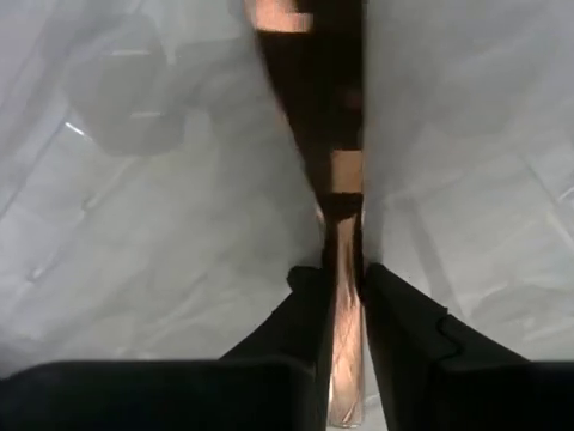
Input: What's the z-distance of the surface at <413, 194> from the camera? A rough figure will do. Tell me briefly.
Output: Roughly 10 centimeters.
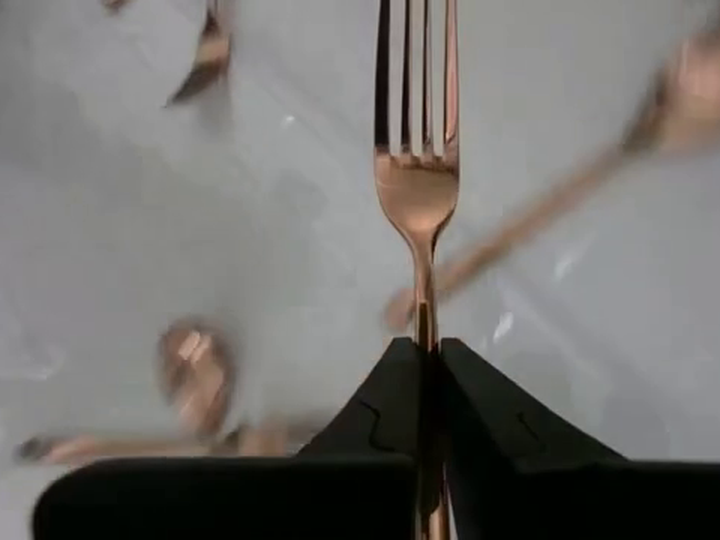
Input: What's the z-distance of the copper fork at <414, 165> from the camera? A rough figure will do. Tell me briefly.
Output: Roughly 11 centimeters.
